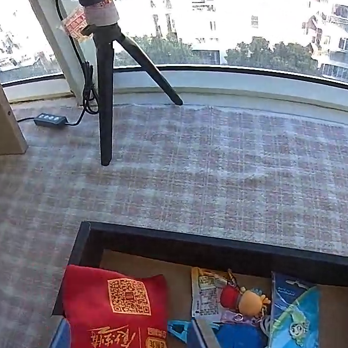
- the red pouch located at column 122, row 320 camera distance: 23.3 centimetres
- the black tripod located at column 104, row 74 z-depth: 34.7 centimetres
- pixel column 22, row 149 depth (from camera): 44.6 centimetres
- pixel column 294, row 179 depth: 36.9 centimetres
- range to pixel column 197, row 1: 39.7 centimetres
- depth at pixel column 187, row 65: 48.5 centimetres
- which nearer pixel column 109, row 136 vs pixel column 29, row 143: pixel column 109, row 136
